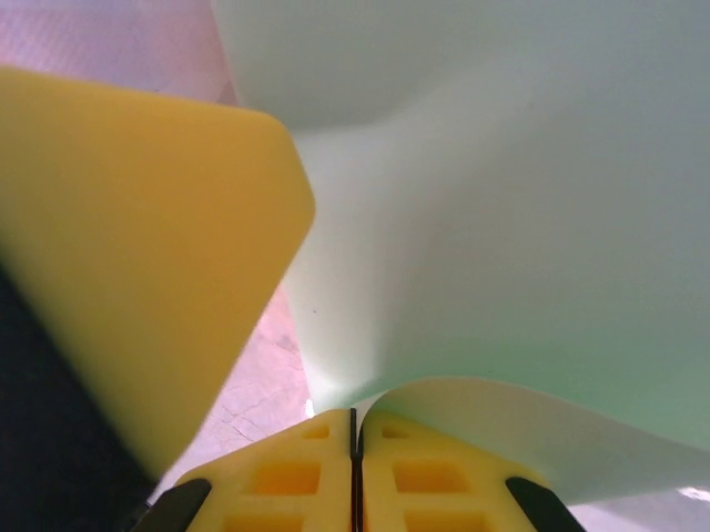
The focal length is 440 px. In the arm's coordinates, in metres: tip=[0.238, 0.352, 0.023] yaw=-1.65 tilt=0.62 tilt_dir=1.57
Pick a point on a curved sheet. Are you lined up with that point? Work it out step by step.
Curved sheet: pixel (506, 154)
Spot straight below the gripper: (385, 398)
Gap right in the picture ≈ 0.018 m
Gap up in the picture ≈ 0.059 m
Picture right, in the arm's axes = (cos(yaw), sin(yaw)) = (cos(-1.65), sin(-1.65)) = (-0.079, -0.997)
Picture up, in the arm's axes = (-sin(yaw), cos(yaw)) = (0.997, -0.079)
Move = gap right × picture right + gap up × picture up = 0.018 × (-0.079, -0.997) + 0.059 × (0.997, -0.079) = (0.057, -0.023) m
New position = tip + move = (0.238, 0.352) + (0.057, -0.023) = (0.295, 0.329) m
Length of the move = √(0.057² + (-0.023)²) = 0.061 m
Lined up (within 0.02 m)? 0.061 ≥ 0.02, so no
